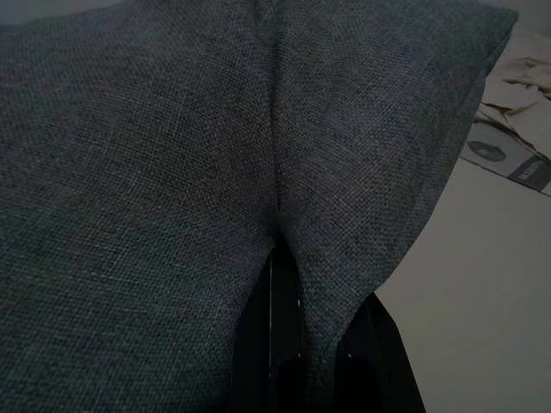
I'd like the distance from the camera to the surface at (393, 30). Measure in mm.

About 104 mm

Range to the surface at (263, 354) (mm)?

About 65 mm

Give me the range from the camera to the surface at (514, 111). Measure in mm.

About 550 mm

Estimate how far from the lens the surface at (397, 221) is. Measure in mm.

About 77 mm

Camera distance of the surface at (133, 209) (mm)?

About 77 mm

From the camera, how far is the surface at (112, 339) (mm)?

About 71 mm

How long would a straight line from the surface at (197, 197) to the surface at (133, 209) be (mm)?

About 15 mm

Estimate, in the real 3D scene, the distance from the surface at (397, 221) to the surface at (263, 354). Measure in mm.

About 40 mm

